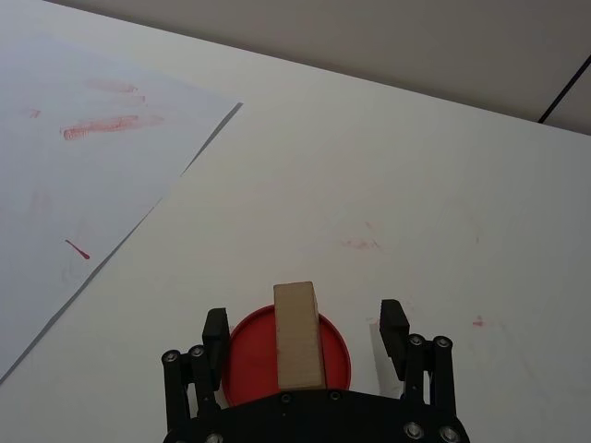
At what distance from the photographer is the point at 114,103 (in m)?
0.296

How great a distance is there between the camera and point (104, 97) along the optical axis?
299 millimetres

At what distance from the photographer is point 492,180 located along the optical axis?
295 millimetres

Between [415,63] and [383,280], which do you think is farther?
[415,63]

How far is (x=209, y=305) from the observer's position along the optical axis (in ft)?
0.726

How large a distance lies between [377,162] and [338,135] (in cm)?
4.1

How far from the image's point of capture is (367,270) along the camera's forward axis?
0.799 ft

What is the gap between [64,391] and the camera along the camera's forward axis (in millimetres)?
191

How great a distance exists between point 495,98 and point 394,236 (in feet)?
0.704

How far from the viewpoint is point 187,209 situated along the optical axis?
25.3cm

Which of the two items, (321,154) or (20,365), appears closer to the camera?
(20,365)

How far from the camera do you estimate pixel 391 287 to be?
9.43 inches

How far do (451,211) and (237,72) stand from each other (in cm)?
22.5

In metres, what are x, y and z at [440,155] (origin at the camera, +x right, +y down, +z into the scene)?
(0.121, -0.056, 0.305)

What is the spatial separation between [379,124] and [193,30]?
0.225m

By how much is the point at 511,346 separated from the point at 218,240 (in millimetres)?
200

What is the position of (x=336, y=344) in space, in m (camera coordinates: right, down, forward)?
(0.021, 0.066, 0.195)

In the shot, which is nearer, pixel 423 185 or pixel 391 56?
pixel 423 185

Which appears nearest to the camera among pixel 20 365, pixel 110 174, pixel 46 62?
pixel 20 365

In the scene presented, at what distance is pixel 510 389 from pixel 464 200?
13.4 centimetres

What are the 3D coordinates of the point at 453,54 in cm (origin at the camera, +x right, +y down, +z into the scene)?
(14.9, -15.9, 34.2)

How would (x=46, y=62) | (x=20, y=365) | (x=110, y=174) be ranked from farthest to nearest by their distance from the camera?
(x=46, y=62), (x=110, y=174), (x=20, y=365)

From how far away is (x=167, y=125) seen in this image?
291 millimetres
